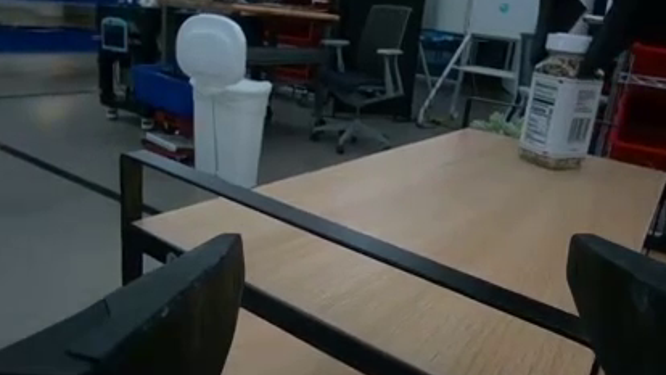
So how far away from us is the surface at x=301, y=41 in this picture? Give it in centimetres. Looks like 362.1 cm.
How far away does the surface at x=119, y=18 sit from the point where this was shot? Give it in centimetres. About 360.6 cm from the camera.
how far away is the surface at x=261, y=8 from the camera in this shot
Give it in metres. 3.273 m or so.
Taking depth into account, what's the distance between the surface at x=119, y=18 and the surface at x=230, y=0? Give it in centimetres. Approximately 80.5 cm.
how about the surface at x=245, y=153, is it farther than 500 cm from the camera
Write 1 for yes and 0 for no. 0
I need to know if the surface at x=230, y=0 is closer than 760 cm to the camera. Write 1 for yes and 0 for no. 1
